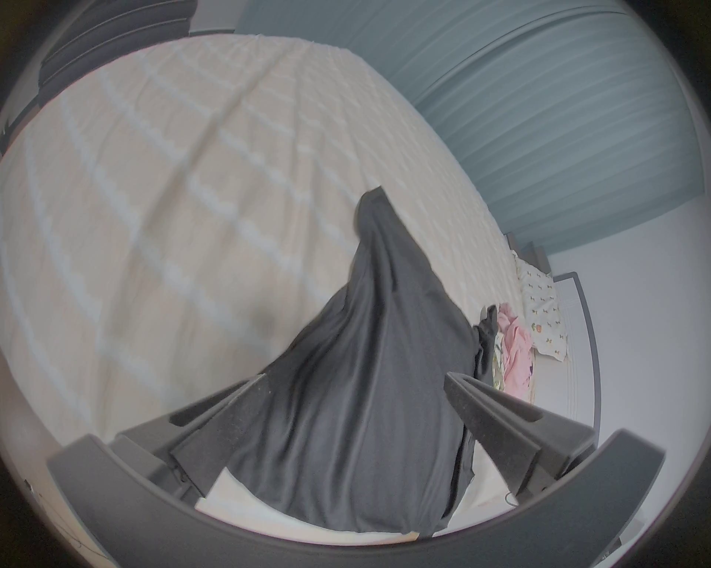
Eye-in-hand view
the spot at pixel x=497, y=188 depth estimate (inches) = 44
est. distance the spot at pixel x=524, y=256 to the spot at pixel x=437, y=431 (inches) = 72
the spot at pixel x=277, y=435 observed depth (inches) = 5
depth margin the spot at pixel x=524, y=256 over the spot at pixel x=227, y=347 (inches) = 48
